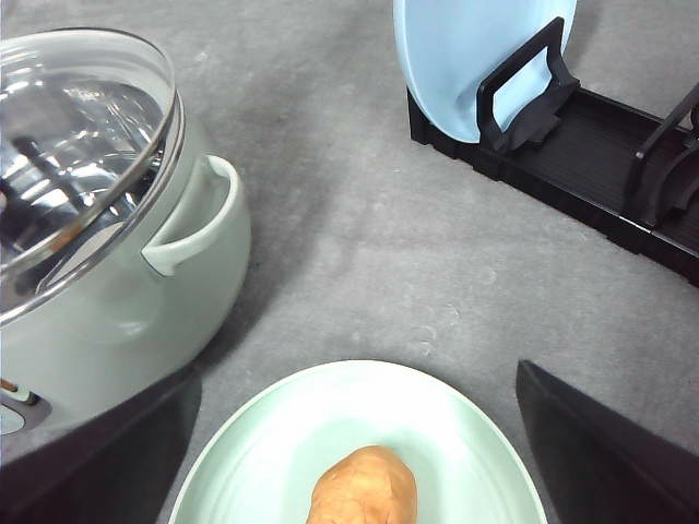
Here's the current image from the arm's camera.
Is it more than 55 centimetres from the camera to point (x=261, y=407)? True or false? False.
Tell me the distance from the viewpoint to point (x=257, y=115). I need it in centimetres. 50.1
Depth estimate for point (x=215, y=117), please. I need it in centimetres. 50.9
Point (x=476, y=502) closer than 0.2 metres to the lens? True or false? False.
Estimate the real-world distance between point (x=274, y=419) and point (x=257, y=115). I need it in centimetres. 31.8
